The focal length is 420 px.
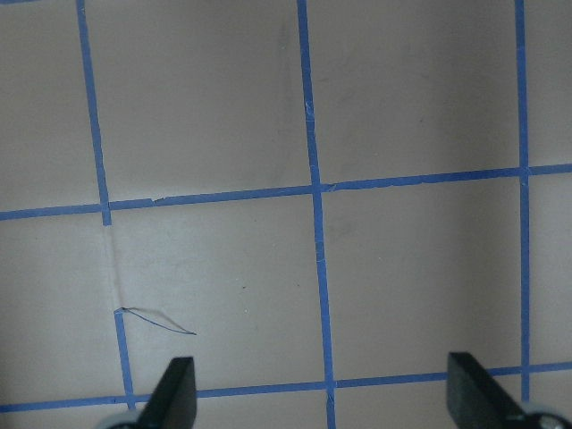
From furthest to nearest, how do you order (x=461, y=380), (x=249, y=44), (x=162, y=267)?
1. (x=162, y=267)
2. (x=249, y=44)
3. (x=461, y=380)

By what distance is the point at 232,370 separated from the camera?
51.0 centimetres

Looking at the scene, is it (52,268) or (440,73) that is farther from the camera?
(52,268)

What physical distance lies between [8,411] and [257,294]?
0.352 metres

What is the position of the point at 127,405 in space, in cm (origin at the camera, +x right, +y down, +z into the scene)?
(-20.0, 23.7, 51.6)

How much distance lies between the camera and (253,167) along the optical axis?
47.9 centimetres

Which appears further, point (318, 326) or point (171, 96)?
point (318, 326)

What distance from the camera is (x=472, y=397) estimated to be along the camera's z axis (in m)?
0.125

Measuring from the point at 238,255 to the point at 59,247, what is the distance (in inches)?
8.36

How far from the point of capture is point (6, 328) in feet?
1.659

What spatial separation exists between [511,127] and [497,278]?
176 mm

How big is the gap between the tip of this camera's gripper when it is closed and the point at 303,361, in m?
0.368

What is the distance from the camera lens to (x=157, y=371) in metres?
0.510

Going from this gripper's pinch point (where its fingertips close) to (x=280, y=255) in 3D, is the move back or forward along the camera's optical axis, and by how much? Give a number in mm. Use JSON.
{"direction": "forward", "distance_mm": 331}

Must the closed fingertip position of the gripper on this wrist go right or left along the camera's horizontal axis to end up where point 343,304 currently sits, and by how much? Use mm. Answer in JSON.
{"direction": "right", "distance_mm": 55}

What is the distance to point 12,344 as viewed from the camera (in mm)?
508

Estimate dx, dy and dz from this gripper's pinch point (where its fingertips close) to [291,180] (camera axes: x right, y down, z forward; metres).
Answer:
(-0.007, -0.097, 0.320)

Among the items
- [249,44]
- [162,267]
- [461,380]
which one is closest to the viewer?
[461,380]

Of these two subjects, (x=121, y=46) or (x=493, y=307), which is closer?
(x=121, y=46)

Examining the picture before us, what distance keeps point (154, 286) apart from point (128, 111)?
0.676 feet

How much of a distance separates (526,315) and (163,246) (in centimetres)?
44.2

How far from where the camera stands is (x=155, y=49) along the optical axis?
46.4 cm

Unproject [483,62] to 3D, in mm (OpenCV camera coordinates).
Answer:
(218, -170, 462)

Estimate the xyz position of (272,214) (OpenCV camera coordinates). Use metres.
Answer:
(-0.018, 0.001, 0.486)

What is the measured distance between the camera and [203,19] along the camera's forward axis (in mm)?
460

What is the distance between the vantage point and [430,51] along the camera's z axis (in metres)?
0.462

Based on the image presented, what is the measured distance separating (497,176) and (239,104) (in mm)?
307
